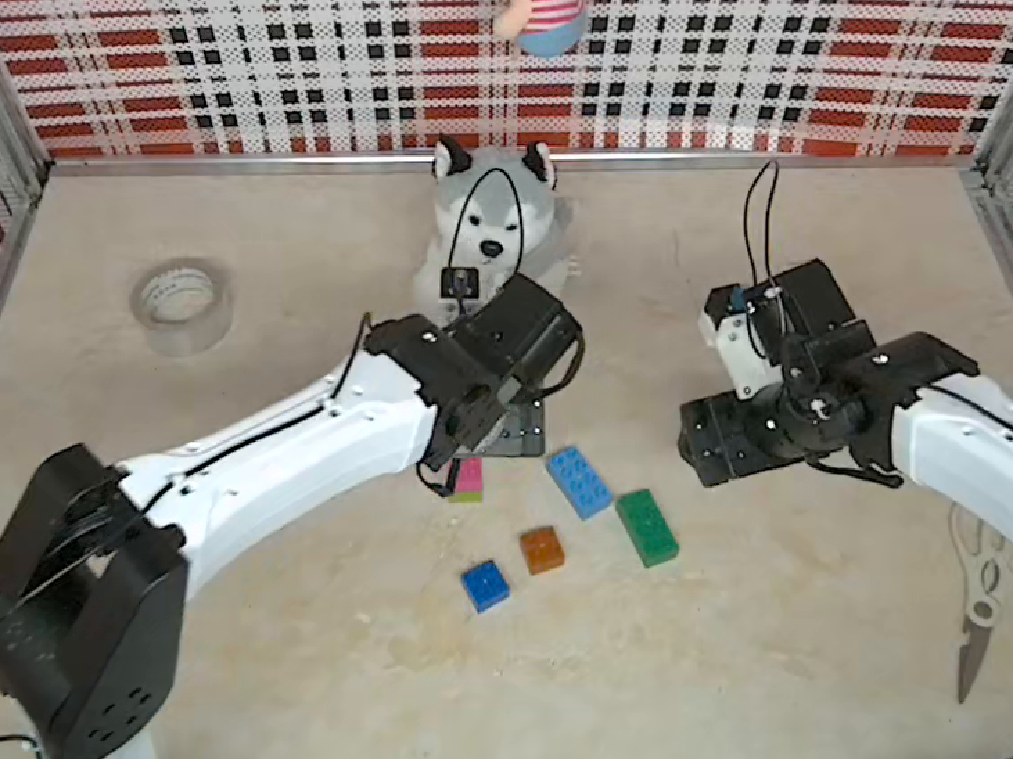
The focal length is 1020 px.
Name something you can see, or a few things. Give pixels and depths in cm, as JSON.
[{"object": "orange square lego brick", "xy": [541, 550], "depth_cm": 91.1}, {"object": "green long lego brick", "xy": [642, 514], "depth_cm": 93.6}, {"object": "clear tape roll", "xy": [186, 309], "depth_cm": 109.3}, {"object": "dark blue square lego brick", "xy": [487, 586], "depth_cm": 89.1}]
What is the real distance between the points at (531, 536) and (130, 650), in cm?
52.0
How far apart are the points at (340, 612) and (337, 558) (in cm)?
4.9
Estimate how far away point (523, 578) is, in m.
0.908
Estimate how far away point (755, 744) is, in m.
0.822
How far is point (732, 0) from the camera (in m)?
1.124
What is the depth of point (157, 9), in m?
1.119
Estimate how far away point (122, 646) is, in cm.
44.7
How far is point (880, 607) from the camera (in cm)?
88.9
